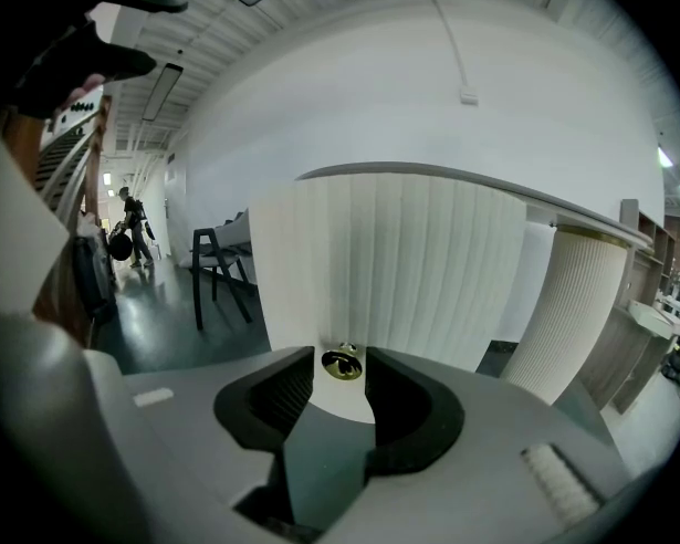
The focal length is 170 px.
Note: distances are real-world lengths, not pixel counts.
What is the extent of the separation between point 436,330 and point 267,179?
128.1cm

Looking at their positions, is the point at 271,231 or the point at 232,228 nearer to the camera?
the point at 271,231

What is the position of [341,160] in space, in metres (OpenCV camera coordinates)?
(0.005, -0.598, 0.784)

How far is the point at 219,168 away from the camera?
1198mm

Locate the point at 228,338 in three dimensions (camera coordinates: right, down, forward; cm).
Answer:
(-66.0, 40.0, 83.8)

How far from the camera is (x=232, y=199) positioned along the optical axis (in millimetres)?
1207

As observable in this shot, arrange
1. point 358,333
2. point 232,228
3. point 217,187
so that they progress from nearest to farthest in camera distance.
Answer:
point 358,333
point 232,228
point 217,187

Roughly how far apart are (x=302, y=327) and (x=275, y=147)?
1.259m

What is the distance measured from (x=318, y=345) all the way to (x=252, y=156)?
1.444 m

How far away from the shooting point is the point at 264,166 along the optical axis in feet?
3.250

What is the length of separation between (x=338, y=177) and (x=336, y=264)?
5.0 cm

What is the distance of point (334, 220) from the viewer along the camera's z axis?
92 mm

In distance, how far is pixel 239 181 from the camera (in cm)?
112.6

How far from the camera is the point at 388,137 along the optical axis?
0.654m

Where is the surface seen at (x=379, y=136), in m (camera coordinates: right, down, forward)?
(0.198, -0.676, 0.669)

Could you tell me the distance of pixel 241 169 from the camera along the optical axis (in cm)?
108.7

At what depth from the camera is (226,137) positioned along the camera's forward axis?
107.9 cm

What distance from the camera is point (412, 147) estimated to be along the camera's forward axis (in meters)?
0.627

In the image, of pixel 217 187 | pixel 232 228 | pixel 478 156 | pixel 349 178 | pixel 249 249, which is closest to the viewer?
pixel 349 178

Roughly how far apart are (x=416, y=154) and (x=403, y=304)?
33.31 inches

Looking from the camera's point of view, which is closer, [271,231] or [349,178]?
[349,178]

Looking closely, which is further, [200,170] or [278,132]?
[200,170]

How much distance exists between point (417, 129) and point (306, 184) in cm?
88.4
